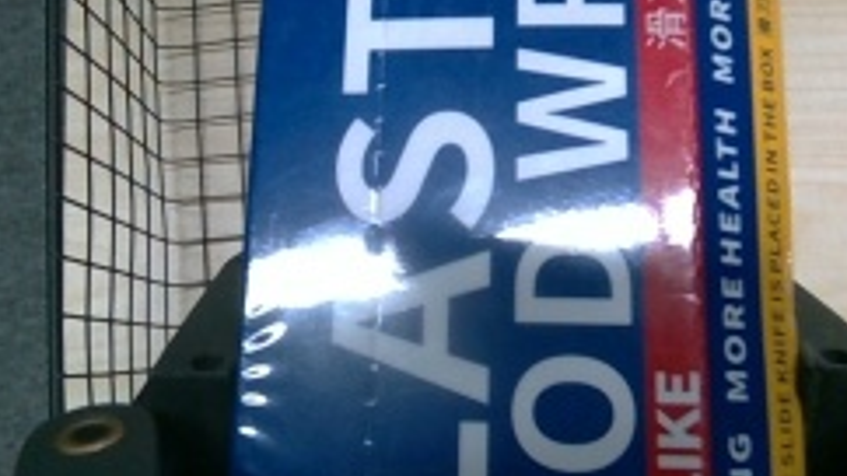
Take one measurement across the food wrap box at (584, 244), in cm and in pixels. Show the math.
Physical span ≈ 5.2 cm
Endpoints: (250, 244), (789, 244)
Span in the image = 789 − 250 = 539 px
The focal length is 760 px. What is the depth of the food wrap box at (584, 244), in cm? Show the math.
Depth = focal length × physical span ÷ span in the image = 760 × 5.2 ÷ 539 = 7.3 cm
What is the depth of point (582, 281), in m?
0.07
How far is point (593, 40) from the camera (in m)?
0.08
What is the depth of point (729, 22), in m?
0.08
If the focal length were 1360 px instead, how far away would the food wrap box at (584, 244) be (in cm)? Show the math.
Depth = focal length × physical span ÷ span in the image = 1360 × 5.2 ÷ 539 = 13.1 cm
